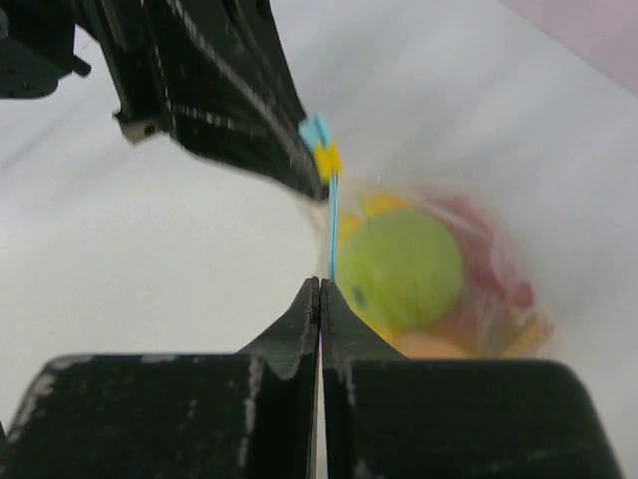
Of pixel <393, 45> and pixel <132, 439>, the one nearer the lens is pixel <132, 439>.
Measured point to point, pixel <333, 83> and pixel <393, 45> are 7.7cm apart.
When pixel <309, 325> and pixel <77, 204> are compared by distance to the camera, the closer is pixel <309, 325>.
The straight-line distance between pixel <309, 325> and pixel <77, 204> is 48.3cm.
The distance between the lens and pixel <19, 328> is 44.5cm.
